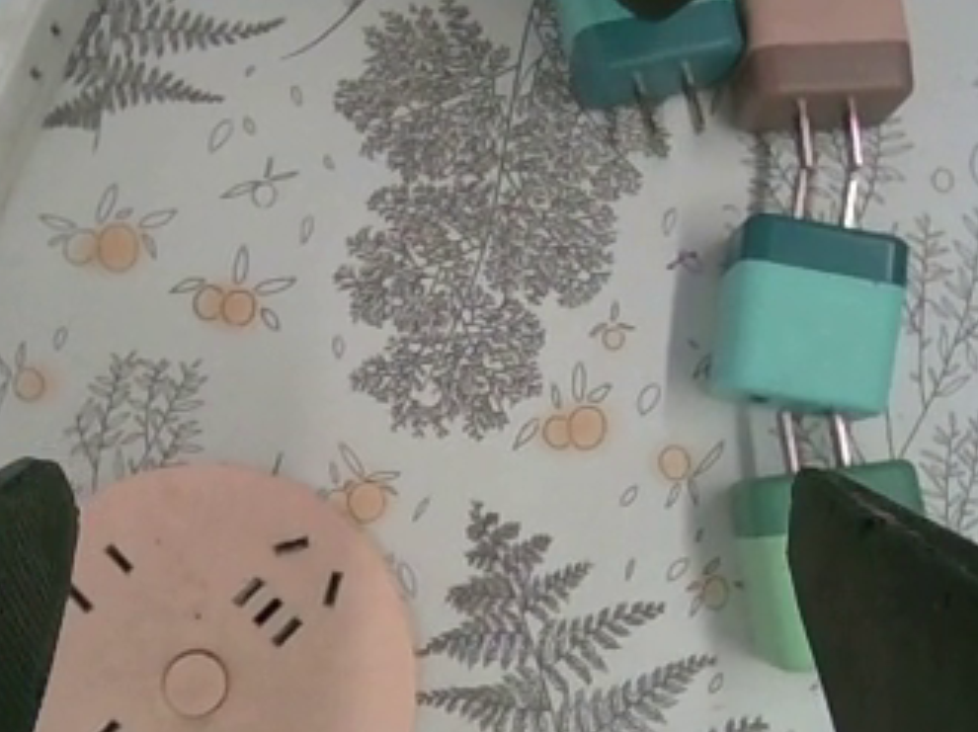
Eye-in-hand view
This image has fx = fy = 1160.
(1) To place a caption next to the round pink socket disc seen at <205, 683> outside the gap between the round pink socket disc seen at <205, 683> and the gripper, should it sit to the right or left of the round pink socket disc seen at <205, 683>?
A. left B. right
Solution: A
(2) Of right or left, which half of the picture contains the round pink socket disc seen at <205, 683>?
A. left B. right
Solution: A
